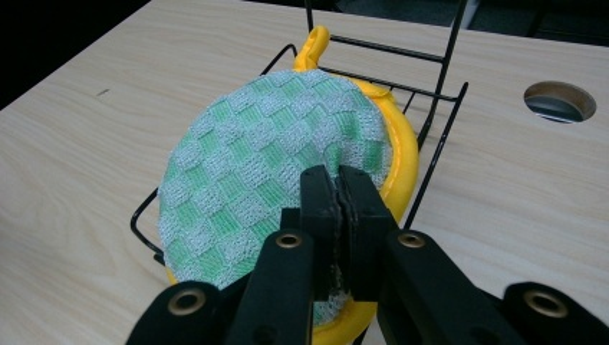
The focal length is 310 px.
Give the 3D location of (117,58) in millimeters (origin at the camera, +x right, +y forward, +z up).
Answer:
(-241, 401, 149)

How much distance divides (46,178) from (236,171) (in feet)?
0.916

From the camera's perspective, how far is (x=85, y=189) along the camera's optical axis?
0.279 m

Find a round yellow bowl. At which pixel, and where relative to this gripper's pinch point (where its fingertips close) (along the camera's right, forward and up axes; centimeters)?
(405, 163), offset (3.5, 2.2, 1.3)

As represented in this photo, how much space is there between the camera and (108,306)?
0.213m

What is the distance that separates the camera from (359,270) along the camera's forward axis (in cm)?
7.8

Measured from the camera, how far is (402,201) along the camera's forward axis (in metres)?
0.127

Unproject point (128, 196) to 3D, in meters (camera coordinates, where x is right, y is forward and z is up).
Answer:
(-0.150, 0.267, -0.020)

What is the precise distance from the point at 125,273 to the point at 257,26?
31.3 centimetres

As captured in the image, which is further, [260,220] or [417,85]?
[417,85]

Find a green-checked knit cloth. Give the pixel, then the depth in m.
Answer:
(266, 157), 0.120 m

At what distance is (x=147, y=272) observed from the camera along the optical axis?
22.3 centimetres

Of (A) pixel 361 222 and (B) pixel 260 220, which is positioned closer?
(A) pixel 361 222

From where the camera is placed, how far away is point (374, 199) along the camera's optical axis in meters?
0.085

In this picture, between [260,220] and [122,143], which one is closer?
[260,220]

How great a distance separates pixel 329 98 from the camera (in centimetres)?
13.1

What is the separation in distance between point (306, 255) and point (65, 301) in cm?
24.1

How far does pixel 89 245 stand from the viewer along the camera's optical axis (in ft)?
0.802

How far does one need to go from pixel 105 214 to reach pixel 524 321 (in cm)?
28.9
